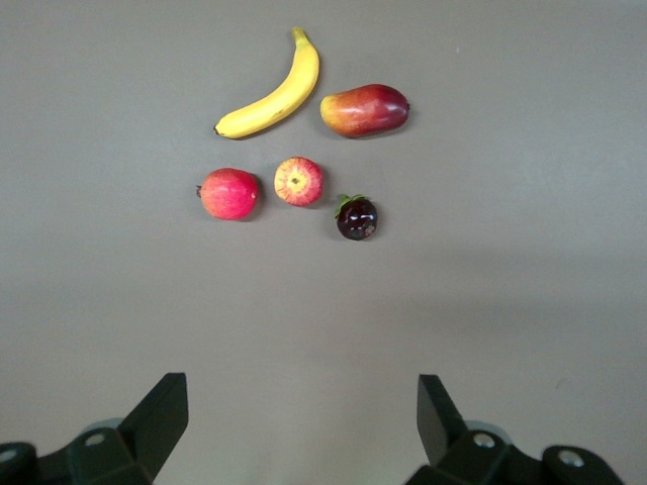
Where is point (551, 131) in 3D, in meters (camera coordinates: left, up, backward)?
(-0.324, 0.166, -0.560)

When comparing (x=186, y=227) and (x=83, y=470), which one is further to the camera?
(x=186, y=227)

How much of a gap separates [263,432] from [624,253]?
0.630m

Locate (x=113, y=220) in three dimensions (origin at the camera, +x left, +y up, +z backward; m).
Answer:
(0.342, 0.042, -0.625)

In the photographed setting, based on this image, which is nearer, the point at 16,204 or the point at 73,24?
the point at 73,24

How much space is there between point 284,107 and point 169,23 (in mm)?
223

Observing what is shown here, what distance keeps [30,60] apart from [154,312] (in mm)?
434

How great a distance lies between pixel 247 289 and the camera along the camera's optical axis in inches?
24.59

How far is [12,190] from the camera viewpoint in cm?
62.9

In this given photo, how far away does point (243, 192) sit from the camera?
1.790ft

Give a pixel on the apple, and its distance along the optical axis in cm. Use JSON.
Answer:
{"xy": [298, 181], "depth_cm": 53.4}

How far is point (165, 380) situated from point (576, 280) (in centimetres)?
61.9

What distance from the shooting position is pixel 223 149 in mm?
599

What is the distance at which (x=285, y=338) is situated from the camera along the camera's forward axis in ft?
2.070

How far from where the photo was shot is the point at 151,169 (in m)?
0.611

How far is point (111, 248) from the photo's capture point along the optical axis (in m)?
0.632

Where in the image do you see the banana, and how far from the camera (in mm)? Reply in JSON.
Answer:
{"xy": [277, 93], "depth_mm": 554}

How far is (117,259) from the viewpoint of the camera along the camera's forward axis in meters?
0.633

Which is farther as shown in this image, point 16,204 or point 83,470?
point 16,204
